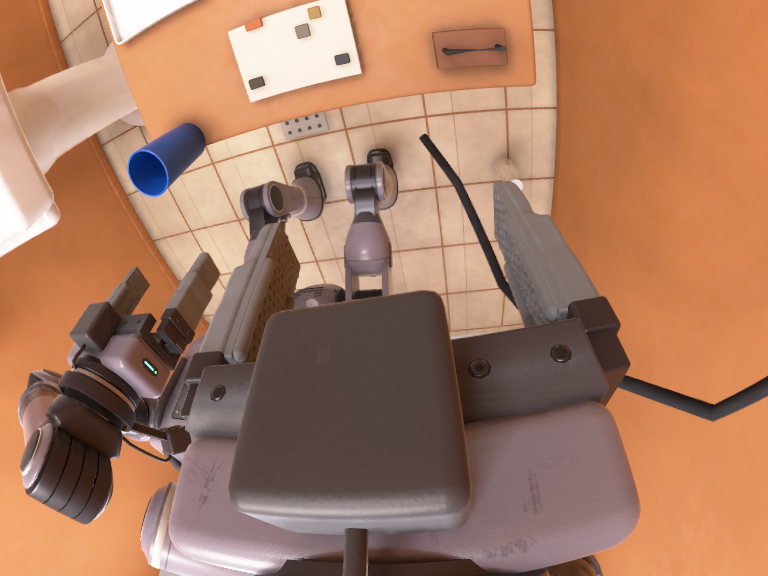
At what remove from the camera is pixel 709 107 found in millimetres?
352

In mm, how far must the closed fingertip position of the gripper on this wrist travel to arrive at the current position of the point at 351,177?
773

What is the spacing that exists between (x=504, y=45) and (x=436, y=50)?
0.086 meters

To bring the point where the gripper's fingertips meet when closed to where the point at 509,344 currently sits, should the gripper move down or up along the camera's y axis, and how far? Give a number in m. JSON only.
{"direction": "down", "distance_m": 0.040}

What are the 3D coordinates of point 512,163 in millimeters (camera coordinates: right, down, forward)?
(506, -490, 1255)

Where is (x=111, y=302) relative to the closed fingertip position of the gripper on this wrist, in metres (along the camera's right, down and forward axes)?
(-0.269, 0.042, 0.114)

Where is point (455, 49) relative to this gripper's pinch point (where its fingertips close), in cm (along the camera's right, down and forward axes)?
(7.9, -24.3, 17.2)

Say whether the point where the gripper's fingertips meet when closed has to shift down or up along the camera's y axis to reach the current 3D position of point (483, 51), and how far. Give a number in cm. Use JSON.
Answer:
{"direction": "up", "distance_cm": 26.2}

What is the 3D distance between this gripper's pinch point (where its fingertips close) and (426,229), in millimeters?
1377

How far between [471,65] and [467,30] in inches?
1.82

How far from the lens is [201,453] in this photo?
0.208 ft

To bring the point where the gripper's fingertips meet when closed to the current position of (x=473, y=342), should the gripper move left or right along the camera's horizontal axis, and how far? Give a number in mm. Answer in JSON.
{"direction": "right", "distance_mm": 17}

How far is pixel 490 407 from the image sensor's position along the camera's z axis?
2.41 inches

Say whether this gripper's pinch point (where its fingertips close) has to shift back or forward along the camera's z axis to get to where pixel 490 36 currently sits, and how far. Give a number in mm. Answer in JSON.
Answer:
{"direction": "forward", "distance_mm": 178}

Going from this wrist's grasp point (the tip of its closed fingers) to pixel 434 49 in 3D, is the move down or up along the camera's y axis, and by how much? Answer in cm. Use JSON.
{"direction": "up", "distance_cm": 27.0}

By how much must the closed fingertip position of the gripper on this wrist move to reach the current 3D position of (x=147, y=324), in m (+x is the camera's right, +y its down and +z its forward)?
(-0.179, 0.055, 0.064)

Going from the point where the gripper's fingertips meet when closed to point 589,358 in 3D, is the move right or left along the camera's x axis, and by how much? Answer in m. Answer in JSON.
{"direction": "right", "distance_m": 0.040}

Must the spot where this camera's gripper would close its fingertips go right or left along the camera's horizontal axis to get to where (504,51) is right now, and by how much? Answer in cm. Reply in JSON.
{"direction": "right", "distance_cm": 14.6}

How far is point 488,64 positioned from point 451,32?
61 millimetres

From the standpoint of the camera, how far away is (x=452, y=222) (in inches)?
57.78
